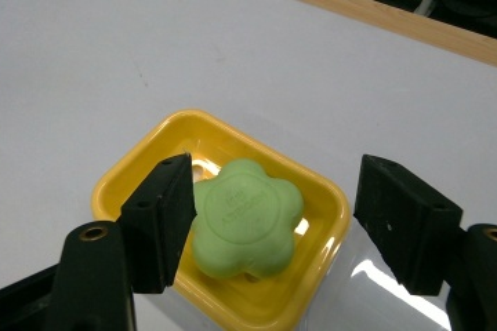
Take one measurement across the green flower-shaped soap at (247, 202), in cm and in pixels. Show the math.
Physical span ≈ 6.0 cm
Opposite edges: (247, 159), (247, 273)
Span in the image = 273 − 159 = 114 px
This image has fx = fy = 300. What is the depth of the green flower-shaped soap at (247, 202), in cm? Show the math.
Distance = focal length × physical span ÷ span in the image = 300 × 6.0 ÷ 114 = 15.8 cm
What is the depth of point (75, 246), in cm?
6.2
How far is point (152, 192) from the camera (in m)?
0.08
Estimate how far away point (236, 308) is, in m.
0.14
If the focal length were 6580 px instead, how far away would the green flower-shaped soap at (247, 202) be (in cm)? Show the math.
Distance = focal length × physical span ÷ span in the image = 6580 × 6.0 ÷ 114 = 346.3 cm
